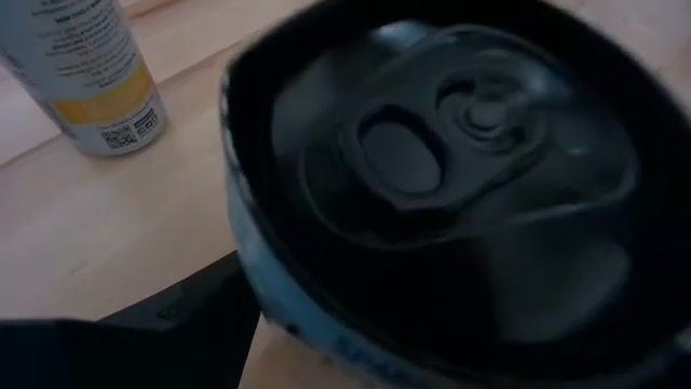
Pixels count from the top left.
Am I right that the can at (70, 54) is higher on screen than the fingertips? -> Yes.
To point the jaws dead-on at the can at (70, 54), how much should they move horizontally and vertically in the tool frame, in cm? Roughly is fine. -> Jog 13 centimetres to the left and 6 centimetres up.
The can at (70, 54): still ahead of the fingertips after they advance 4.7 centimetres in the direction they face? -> yes
